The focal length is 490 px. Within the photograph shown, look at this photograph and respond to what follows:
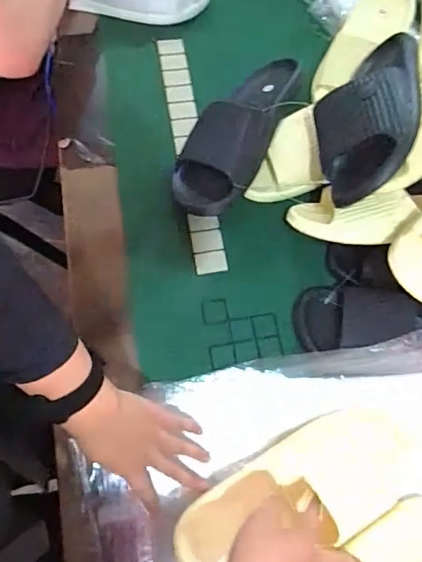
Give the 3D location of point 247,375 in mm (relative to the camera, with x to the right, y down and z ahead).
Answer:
(42, 108, 557)

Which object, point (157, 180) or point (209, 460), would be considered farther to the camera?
point (157, 180)

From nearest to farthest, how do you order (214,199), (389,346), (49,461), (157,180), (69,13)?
(49,461)
(389,346)
(214,199)
(157,180)
(69,13)

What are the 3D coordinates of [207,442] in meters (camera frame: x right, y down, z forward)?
(-0.003, 0.179, 0.547)

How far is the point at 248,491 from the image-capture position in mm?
506

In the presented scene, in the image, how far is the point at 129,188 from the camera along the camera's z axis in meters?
0.68

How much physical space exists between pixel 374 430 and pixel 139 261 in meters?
0.34

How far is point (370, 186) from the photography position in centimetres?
49.9

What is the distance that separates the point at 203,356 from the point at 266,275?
0.13 m

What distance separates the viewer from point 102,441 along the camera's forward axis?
452 mm

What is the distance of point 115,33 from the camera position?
2.468 feet

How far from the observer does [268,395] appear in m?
0.56

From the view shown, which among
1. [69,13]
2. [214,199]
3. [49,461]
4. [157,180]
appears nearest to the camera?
[49,461]

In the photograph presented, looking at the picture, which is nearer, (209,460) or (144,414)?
(144,414)

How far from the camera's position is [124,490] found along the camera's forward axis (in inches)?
21.10

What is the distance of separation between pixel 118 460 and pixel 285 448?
17.9 cm

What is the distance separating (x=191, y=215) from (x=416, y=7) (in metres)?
0.47

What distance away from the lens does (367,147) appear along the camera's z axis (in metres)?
0.51

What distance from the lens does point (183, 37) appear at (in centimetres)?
75.7

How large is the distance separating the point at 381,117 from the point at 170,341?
34.2cm

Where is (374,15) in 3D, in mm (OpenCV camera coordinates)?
(249, -402, 731)

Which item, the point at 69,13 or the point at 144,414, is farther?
the point at 69,13

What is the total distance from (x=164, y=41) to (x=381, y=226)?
435 mm
